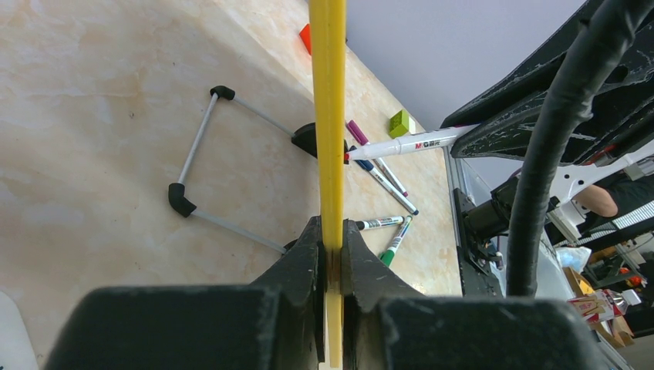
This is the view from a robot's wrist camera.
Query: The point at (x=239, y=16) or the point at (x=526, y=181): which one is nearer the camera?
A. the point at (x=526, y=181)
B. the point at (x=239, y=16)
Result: A.
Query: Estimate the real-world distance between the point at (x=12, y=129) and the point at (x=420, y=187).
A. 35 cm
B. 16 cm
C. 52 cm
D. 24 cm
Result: C.
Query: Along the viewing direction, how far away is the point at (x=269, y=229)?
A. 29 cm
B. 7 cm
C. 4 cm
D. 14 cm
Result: A.
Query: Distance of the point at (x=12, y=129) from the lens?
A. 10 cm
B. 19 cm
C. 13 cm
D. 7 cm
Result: B.
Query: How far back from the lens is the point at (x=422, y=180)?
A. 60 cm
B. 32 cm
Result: A.
